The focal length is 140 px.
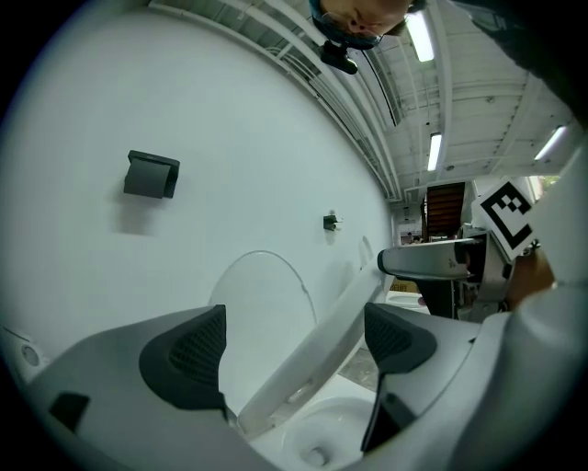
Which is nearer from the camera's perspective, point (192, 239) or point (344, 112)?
point (192, 239)

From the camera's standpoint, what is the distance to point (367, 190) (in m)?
2.37

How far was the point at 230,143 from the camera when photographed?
2.016 ft

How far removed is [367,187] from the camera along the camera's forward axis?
93.27 inches

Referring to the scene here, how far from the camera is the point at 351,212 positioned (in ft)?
5.31

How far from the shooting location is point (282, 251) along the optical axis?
0.80 m

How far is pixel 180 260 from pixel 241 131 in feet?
2.44

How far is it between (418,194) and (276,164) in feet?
17.77

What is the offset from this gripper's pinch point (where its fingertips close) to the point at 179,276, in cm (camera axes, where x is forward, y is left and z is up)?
(31.6, 44.9, -10.5)

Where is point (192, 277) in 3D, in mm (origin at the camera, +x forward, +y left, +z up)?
(459, 405, -167)

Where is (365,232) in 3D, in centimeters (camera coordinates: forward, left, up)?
(193.6, -103.0, 3.7)

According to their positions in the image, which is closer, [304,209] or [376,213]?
[304,209]

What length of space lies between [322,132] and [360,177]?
43.88 inches

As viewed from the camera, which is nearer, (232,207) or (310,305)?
(310,305)

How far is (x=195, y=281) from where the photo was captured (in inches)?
18.26

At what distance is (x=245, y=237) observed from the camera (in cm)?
64.9

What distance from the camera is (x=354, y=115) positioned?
1.50 meters

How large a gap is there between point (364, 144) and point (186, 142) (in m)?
2.74

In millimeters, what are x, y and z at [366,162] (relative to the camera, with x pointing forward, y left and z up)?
(2652, -1538, 1587)

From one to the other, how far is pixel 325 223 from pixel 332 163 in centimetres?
76.5

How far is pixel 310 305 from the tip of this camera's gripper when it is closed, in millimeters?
379

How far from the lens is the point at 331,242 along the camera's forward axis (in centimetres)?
120.3

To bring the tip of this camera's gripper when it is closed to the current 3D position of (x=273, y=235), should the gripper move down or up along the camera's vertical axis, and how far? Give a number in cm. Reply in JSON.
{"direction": "up", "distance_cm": 4.7}

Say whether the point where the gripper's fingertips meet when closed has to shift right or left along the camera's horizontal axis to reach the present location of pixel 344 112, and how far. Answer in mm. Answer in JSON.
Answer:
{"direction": "right", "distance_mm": 681}

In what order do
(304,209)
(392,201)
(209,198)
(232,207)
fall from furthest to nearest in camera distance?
(392,201) > (304,209) > (232,207) > (209,198)

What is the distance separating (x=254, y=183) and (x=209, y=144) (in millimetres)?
301

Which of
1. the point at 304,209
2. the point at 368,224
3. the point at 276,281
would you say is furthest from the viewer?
the point at 368,224
